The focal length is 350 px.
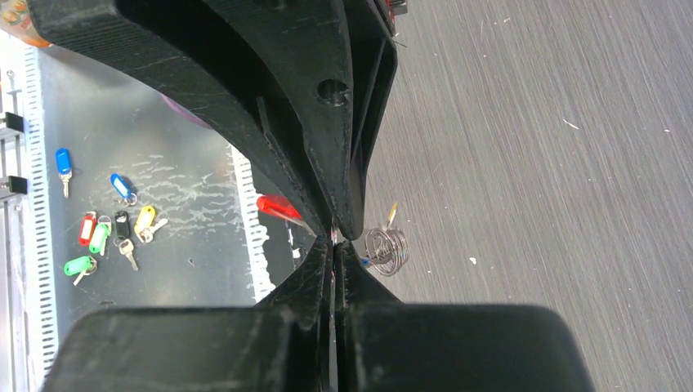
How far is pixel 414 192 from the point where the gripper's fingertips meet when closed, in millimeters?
385

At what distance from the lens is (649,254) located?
465mm

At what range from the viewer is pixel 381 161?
0.530 meters

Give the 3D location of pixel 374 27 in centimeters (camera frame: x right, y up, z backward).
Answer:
(1.0, 5.2, -10.6)

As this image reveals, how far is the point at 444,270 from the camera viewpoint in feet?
1.631

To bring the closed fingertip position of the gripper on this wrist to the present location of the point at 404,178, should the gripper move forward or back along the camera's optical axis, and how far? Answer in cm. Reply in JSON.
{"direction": "forward", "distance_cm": 37.3}

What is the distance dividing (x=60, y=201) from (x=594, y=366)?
0.846 m

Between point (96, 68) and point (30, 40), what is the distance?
0.108 meters

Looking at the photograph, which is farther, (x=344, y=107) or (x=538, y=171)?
(x=538, y=171)

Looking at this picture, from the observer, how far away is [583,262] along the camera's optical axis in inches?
18.67

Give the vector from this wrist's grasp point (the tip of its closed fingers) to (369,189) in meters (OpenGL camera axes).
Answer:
(0.044, 0.035, -0.377)

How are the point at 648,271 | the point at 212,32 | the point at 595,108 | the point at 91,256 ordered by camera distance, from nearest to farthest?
the point at 212,32 → the point at 648,271 → the point at 595,108 → the point at 91,256

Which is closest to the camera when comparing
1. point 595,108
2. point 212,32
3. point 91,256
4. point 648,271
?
point 212,32

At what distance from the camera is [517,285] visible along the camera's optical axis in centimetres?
48.2

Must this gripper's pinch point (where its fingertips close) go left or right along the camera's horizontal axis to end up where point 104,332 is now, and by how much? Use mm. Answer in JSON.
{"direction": "left", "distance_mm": 19}

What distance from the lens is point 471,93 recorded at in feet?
1.729

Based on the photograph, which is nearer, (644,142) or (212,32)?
(212,32)

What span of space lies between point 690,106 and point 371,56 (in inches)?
23.68

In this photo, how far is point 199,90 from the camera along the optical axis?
3.53 inches

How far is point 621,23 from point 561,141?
0.201m

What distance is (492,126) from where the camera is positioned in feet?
1.693

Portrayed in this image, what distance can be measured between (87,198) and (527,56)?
73.6 cm

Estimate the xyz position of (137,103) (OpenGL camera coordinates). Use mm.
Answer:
(-349, 166, -599)

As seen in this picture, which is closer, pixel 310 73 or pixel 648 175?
pixel 310 73

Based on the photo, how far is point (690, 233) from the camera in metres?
0.462

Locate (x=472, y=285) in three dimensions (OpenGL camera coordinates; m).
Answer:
(0.181, -0.118, -0.489)

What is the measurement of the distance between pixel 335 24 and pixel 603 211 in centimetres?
54.8
